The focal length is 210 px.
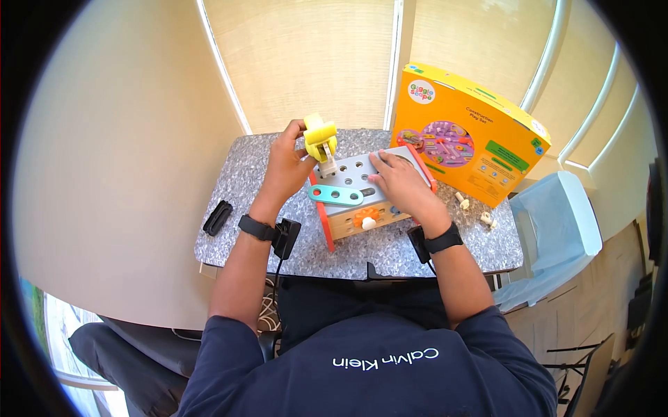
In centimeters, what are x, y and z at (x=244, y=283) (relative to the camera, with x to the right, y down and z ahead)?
(-14.7, 11.2, 29.8)

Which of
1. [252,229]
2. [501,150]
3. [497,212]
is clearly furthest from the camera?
[497,212]

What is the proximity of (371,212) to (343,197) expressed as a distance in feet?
0.200

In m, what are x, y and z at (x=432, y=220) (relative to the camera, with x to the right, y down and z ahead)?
(0.142, 0.012, 0.303)

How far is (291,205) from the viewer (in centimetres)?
56.8

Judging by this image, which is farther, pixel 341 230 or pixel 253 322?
pixel 341 230

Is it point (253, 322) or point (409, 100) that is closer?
point (253, 322)

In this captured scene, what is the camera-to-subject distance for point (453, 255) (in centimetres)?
30.2

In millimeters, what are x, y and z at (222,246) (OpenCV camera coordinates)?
(-316, 94, 513)

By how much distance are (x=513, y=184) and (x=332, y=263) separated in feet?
1.718

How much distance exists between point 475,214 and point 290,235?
1.684 ft

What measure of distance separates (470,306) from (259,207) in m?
0.381

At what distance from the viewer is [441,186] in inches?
22.74

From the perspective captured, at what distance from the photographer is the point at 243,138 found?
2.307 feet

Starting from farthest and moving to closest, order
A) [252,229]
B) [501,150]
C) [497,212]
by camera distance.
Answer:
1. [497,212]
2. [501,150]
3. [252,229]

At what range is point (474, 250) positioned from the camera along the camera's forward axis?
0.484 metres

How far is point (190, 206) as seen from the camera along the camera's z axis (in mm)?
740

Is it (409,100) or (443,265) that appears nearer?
(443,265)

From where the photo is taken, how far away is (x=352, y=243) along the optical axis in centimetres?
51.0

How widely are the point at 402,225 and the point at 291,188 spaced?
0.322 meters

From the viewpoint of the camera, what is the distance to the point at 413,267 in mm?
477

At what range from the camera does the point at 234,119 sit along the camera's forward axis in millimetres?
949

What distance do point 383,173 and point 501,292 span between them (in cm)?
106.9
